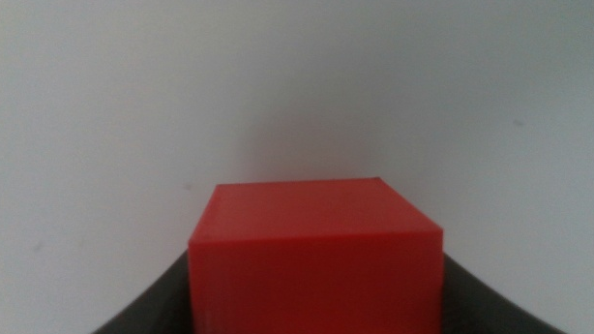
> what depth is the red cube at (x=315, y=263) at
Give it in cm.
8.9
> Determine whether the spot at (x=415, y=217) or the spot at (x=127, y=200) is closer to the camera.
spot at (x=415, y=217)
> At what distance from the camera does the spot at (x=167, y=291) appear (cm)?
9.1
